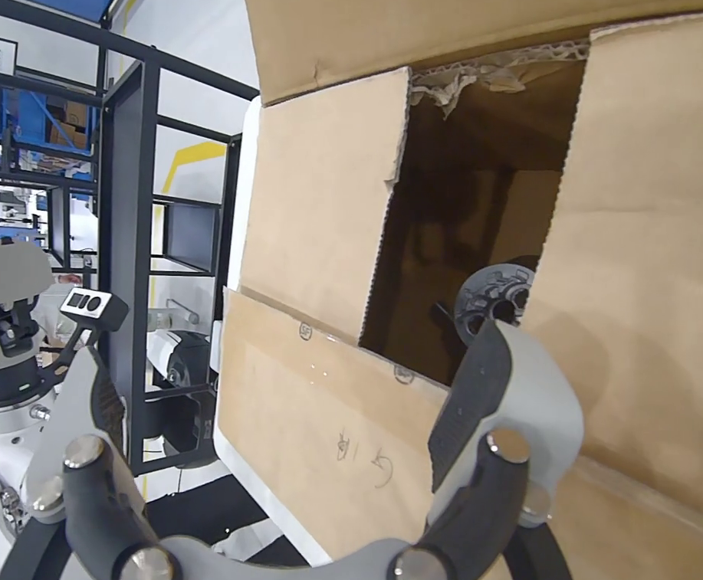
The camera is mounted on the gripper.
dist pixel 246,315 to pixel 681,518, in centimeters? About 21.3 centimeters apart.
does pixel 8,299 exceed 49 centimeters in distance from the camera No.
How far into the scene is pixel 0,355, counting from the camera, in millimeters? It's 262 millimeters away.
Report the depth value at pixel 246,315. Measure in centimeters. Somewhere near 23.6 centimeters.
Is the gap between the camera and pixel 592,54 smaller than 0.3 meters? Yes.
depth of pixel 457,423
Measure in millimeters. Estimated at 91 millimeters.
